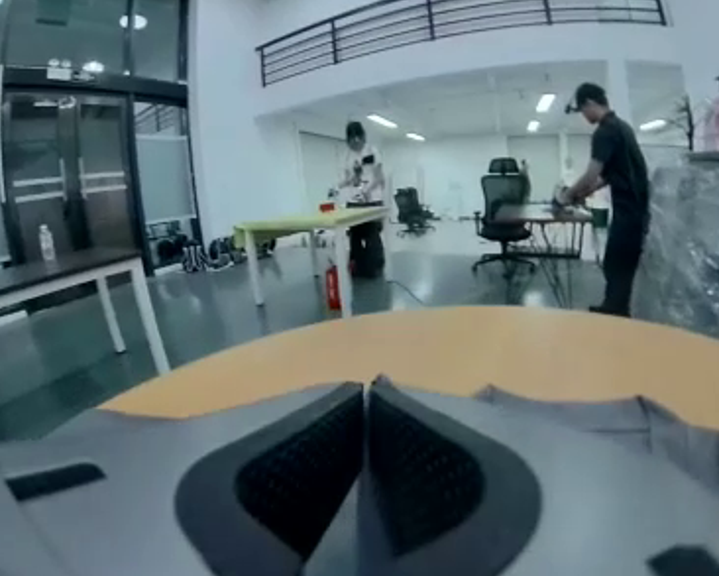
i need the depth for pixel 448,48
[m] Roughly 2.843 m from the viewpoint.
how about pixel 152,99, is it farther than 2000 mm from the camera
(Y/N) Y
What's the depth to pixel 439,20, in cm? It's about 283.7 cm away.
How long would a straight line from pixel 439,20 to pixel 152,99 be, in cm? Approximately 410.7 cm.
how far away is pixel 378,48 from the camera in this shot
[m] I'd say 3.329 m.
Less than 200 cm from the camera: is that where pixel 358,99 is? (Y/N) N
